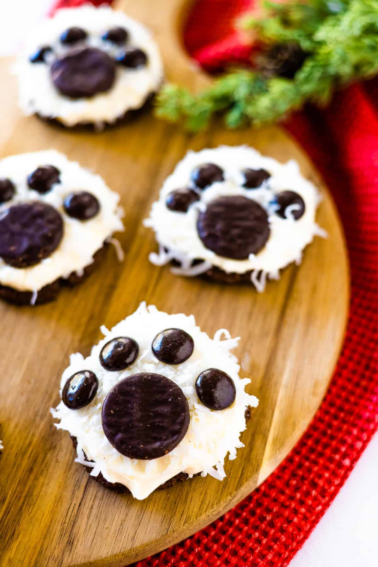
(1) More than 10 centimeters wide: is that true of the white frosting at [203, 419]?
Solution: no
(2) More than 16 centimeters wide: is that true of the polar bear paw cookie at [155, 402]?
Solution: no
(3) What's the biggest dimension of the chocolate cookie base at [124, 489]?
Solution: about 7.3 centimeters
